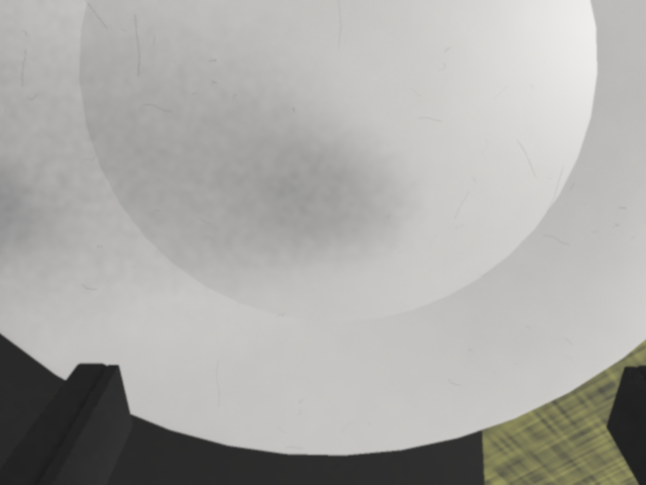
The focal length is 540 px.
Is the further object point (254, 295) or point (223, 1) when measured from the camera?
point (254, 295)

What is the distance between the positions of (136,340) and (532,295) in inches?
5.33

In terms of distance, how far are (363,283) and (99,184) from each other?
0.293 feet

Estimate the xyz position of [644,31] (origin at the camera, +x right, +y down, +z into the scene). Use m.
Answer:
(0.086, -0.056, 0.142)

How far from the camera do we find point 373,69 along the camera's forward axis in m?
0.150

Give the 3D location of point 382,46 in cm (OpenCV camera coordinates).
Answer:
(1.6, -5.3, 14.7)

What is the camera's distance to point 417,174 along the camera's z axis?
0.544ft

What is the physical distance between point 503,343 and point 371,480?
0.098 meters

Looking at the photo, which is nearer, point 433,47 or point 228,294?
point 433,47

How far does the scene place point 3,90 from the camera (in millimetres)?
147

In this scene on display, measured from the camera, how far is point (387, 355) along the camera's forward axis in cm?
19.6

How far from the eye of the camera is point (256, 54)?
0.148 meters

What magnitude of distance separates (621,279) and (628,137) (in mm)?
47

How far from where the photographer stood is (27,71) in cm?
14.6

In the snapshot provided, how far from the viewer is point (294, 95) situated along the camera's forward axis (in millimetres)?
154

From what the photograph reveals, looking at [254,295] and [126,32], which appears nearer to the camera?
[126,32]

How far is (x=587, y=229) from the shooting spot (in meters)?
0.171
